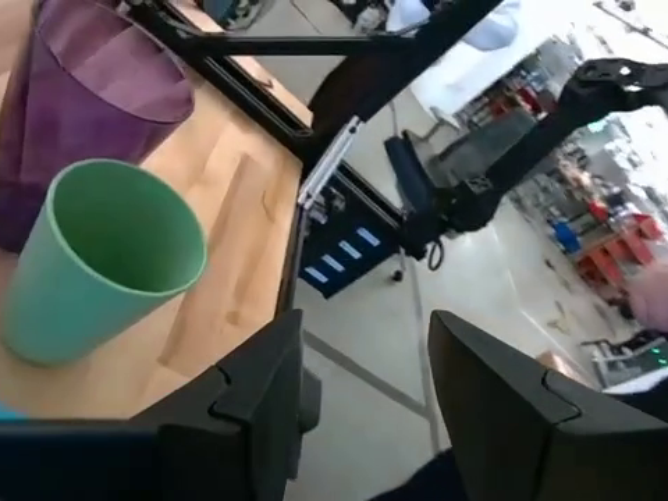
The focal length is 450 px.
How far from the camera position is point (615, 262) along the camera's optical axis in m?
4.73

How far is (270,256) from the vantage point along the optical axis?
0.53m

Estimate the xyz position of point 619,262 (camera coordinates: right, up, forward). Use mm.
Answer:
(3000, -124, 4692)

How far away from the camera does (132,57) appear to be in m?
0.27

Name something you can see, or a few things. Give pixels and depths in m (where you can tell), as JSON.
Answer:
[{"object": "tumbler", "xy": [80, 96], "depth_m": 0.222}, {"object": "green cup", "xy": [106, 265]}]

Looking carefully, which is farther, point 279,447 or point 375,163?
point 375,163

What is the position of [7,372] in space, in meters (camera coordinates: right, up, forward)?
(-0.196, -0.073, 0.266)

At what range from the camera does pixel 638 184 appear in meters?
4.31

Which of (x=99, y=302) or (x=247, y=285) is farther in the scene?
(x=247, y=285)

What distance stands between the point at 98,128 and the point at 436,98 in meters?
5.28

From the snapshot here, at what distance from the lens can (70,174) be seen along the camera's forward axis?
0.22 m

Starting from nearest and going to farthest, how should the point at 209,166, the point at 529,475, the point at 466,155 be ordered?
the point at 529,475 < the point at 209,166 < the point at 466,155

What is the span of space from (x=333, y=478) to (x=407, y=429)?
1.892 feet

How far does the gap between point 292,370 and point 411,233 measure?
75.9 centimetres

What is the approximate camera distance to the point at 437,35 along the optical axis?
57.7 centimetres

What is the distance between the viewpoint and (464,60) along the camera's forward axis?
189.38 inches

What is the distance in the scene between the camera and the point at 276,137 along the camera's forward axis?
69.1 cm

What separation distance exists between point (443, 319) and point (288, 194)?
0.55 m
